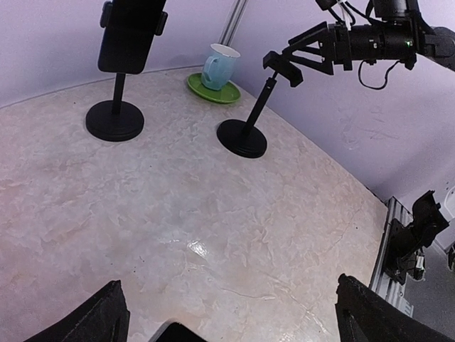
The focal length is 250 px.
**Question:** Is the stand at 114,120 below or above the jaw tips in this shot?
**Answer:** Above

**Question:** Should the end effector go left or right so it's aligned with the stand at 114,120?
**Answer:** Left

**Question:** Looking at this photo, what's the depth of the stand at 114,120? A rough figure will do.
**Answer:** 0.41 meters

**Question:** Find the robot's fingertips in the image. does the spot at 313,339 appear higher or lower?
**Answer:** Lower

